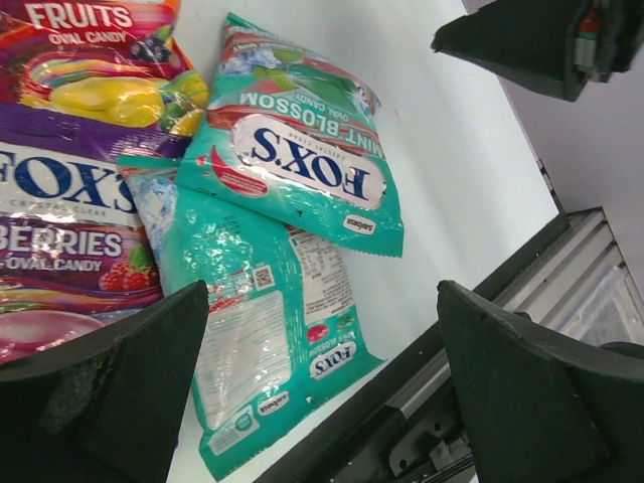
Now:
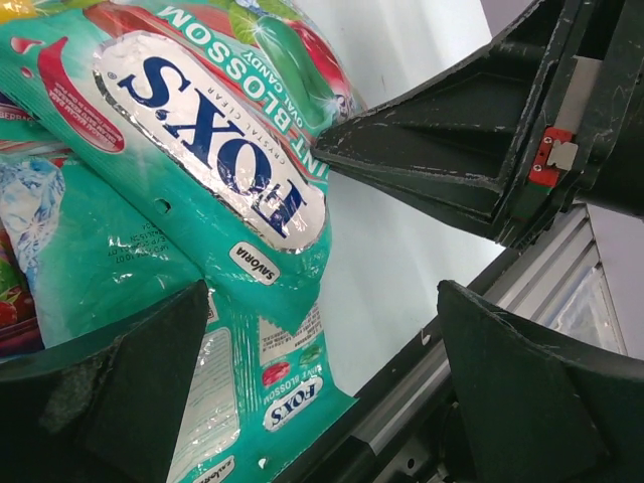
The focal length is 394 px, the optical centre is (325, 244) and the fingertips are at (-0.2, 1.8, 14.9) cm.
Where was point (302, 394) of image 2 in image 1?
[339, 354]
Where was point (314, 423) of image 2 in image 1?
[350, 377]
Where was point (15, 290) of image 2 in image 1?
[148, 265]
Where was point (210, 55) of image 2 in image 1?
[280, 110]
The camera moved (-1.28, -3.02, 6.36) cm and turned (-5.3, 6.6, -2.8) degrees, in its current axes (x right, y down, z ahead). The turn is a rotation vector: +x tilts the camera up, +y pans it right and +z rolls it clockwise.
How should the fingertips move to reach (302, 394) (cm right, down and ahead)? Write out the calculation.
Match in image 1: (339, 354)
Lens distortion: small
Without the rotation = (339, 354) rotated by (5.3, -6.6, 2.8) degrees = (289, 315)
Parallax in y = 315 - 394 = -79 px
Pixels from centre = 315 - 244 = 71 px
Depth = (focal length * move down - pixels from centre * move ahead) / parallax = (394 * (-3.02) - 71 * 6.36) / (-79) = (-1189.88 - 451.56) / (-79) = -1641.44 / (-79) = 20.8 cm
Right of the camera = (x - centre x) * depth / focal length = (302 - 325) * 20.8 / 394 = -1.2 cm
Down from the camera = (y - centre y) * depth / focal length = (394 - 244) * 20.8 / 394 = 7.9 cm
From the fingertips = (right, down, depth) - fingertips = (-1.2, 7.9, 20.8) - (-0.2, 1.8, 14.9) = (-1.0, 6.1, 5.9) cm
Would the fingertips close on that exact spot? no
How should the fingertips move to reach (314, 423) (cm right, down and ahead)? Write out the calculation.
Match in image 1: (350, 377)
Lens distortion: small
Without the rotation = (350, 377) rotated by (5.3, -6.6, 2.8) degrees = (299, 337)
Parallax in y = 337 - 423 = -86 px
Pixels from centre = 337 - 244 = 93 px
Depth = (focal length * move down - pixels from centre * move ahead) / parallax = (394 * (-3.02) - 93 * 6.36) / (-86) = (-1189.88 - 591.48) / (-86) = -1781.36 / (-86) = 20.7 cm
Right of the camera = (x - centre x) * depth / focal length = (314 - 325) * 20.7 / 394 = -0.6 cm
Down from the camera = (y - centre y) * depth / focal length = (423 - 244) * 20.7 / 394 = 9.4 cm
From the fingertips = (right, down, depth) - fingertips = (-0.6, 9.4, 20.7) - (-0.2, 1.8, 14.9) = (-0.4, 7.6, 5.8) cm
Would the fingertips close on that exact spot? no
